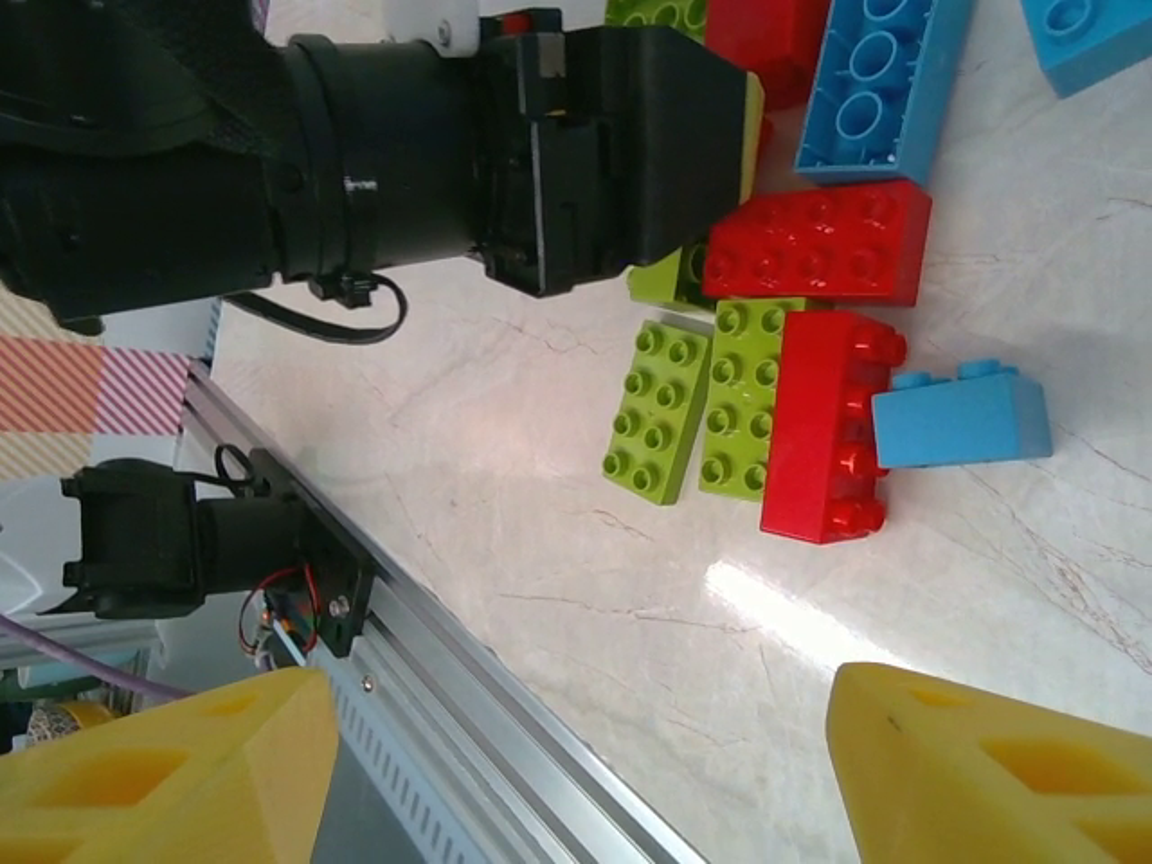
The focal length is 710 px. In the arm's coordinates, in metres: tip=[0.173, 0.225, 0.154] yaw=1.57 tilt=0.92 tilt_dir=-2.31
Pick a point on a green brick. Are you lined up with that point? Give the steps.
Green brick: at (666, 386)
Spot straight below the gripper: (946, 596)
Offset right in the picture: about -0.085 m
Offset up in the picture: about 0.069 m
Picture right, in the arm's axes = (cos(yaw), sin(yaw)) = (cos(1.57), sin(1.57)) = (0.001, 1.000)
Picture up, in the arm's axes = (-sin(yaw), cos(yaw)) = (-1.000, 0.001)
Move = offset right * picture right + offset up * picture up = -0.085 * (0.001, 1.000) + 0.069 * (-1.000, 0.001) = (-0.069, -0.085) m
New position = tip + move = (0.173, 0.225) + (-0.069, -0.085) = (0.104, 0.140) m
Length of the move = sqrt((-0.069)^2 + (-0.085)^2) = 0.109 m
Lined up (within 0.02 m)? 0.109 >= 0.02, so no
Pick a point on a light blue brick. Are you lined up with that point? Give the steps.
Light blue brick: at (890, 58)
Spot straight below the gripper: (946, 596)
Offset right in the picture: about 0.002 m
Offset up in the picture: about 0.150 m
Picture right, in the arm's axes = (cos(yaw), sin(yaw)) = (cos(1.57), sin(1.57)) = (0.001, 1.000)
Picture up, in the arm's axes = (-sin(yaw), cos(yaw)) = (-1.000, 0.001)
Move = offset right * picture right + offset up * picture up = 0.002 * (0.001, 1.000) + 0.150 * (-1.000, 0.001) = (-0.150, 0.002) m
New position = tip + move = (0.173, 0.225) + (-0.150, 0.002) = (0.023, 0.227) m
Length of the move = sqrt((-0.150)^2 + 0.002^2) = 0.150 m
Lined up (within 0.02 m)? 0.150 >= 0.02, so no
